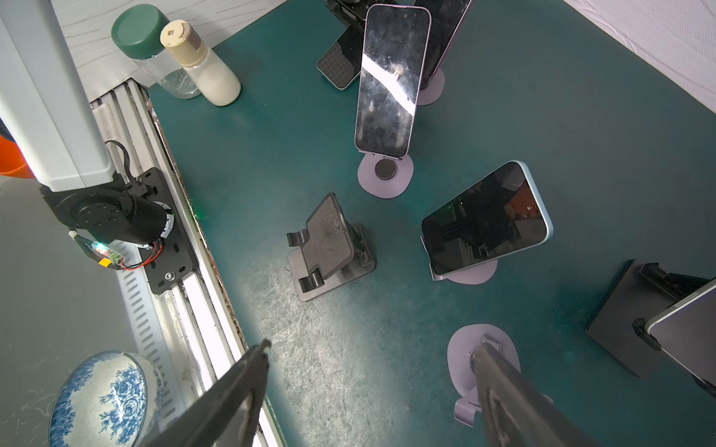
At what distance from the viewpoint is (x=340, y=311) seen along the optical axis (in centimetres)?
34.0

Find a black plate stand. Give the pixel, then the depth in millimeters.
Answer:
[620, 321], 295 millimeters

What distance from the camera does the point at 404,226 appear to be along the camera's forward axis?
363 mm

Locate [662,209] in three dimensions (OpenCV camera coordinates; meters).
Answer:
(0.385, -0.007, 0.331)

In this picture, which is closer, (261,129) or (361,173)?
(361,173)

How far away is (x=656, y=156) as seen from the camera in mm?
352

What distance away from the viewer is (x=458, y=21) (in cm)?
31.3

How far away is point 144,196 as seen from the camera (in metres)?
0.415

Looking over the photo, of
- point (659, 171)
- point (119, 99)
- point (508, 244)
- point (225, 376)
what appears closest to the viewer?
point (225, 376)

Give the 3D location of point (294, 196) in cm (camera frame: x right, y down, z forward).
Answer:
(-12.1, -2.8, 39.6)

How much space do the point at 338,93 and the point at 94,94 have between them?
0.492m

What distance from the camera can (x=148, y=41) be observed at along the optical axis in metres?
0.372

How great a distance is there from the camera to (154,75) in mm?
417

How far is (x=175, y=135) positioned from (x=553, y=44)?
2.224ft

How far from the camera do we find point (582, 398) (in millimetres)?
284

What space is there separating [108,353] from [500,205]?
0.463 m

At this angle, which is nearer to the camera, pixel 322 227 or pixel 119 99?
pixel 322 227

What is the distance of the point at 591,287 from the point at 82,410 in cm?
63.8
